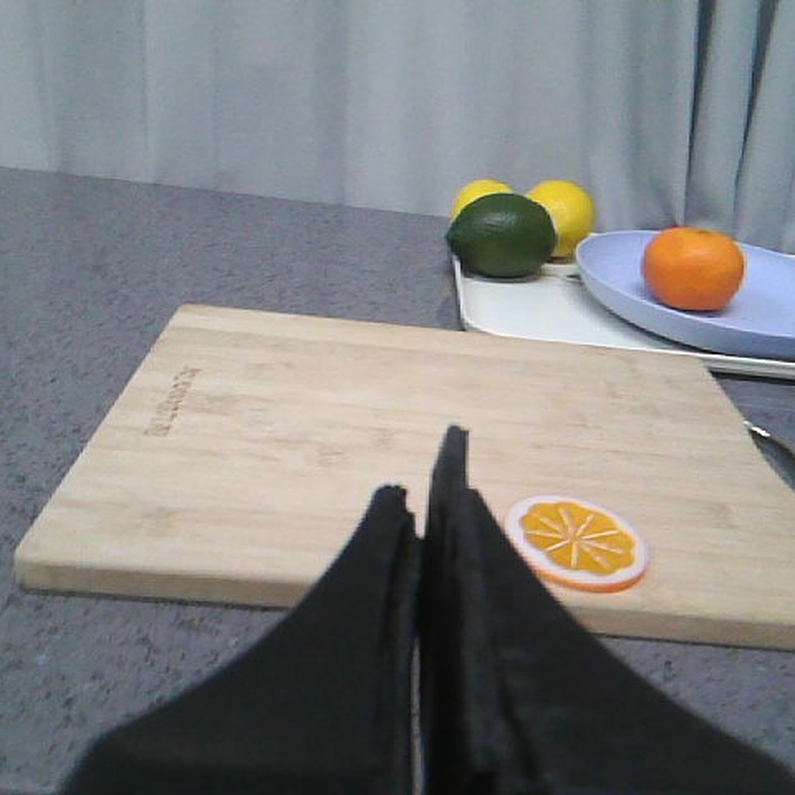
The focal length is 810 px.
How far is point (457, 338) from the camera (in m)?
0.505
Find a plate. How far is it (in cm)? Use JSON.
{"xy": [792, 310], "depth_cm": 66.7}
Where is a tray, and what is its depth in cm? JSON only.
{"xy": [550, 307], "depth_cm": 61.9}
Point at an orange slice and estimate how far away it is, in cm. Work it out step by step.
Position in the image: (583, 547)
Edge pixels: (505, 520), (646, 567)
Size in pixels = √((646 − 505)² + (567 − 520)²) = 149 px
Actual size ≈ 5.8 cm
Depth = focal length × actual size ÷ size in pixels = 810 × 5.8 ÷ 149 = 31.5 cm
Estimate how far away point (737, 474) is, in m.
0.400
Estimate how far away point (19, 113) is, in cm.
76.6
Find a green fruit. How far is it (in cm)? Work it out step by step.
Position in the image: (502, 236)
Edge pixels: (446, 236), (555, 236)
Size in pixels = 555 − 446 = 109 px
Actual size ≈ 8.6 cm
Depth = focal length × actual size ÷ size in pixels = 810 × 8.6 ÷ 109 = 63.9 cm
